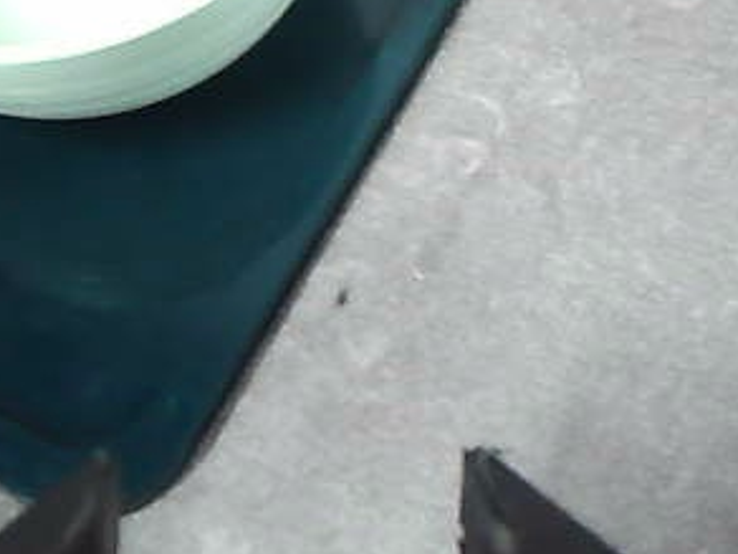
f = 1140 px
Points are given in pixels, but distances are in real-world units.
1. Distance between pixel x=610, y=117 and pixel x=254, y=423 please
Just about 10.9 cm.
2. What's the 3D distance pixel x=443, y=228 to pixel x=59, y=443?
They're about 9.7 cm apart.
3. What depth does the camera see pixel x=433, y=97 at?
27.6 cm, roughly.
4. Give me the range from the camera to pixel x=18, y=312.
The camera is 25.3 cm from pixel x=18, y=312.
5. Compute the depth of pixel x=443, y=228 in camera coordinates.
Maybe 26.1 cm.
6. Please compute the straight-line distance between pixel x=18, y=312 and pixel x=587, y=155.
Approximately 13.5 cm.
7. From where this photo was taken, how far away is pixel x=587, y=155?
It's 26.7 cm away.
